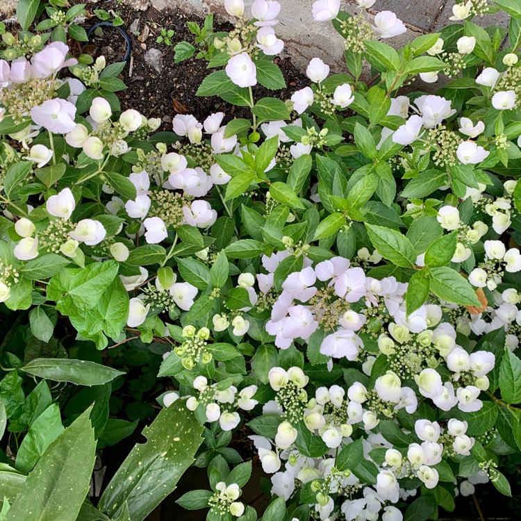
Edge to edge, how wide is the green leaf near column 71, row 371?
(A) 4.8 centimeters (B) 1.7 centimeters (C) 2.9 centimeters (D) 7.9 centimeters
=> (C) 2.9 centimeters
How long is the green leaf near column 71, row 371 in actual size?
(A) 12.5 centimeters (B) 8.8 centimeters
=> (A) 12.5 centimeters
